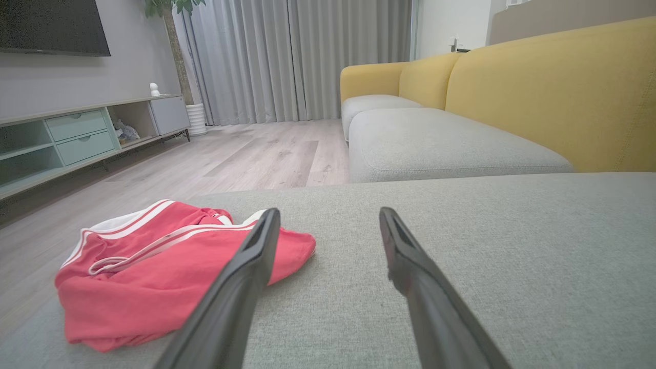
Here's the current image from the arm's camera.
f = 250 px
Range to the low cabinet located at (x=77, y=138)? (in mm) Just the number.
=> 1550
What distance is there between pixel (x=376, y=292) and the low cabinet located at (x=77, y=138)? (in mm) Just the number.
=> 2182
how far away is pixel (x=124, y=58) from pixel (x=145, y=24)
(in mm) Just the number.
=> 602
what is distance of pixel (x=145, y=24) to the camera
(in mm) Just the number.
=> 2589
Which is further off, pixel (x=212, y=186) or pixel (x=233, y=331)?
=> pixel (x=212, y=186)
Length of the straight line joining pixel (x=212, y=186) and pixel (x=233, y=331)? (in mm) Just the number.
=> 1603
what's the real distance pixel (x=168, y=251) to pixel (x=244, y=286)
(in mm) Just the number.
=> 206
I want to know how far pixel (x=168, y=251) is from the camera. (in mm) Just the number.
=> 231
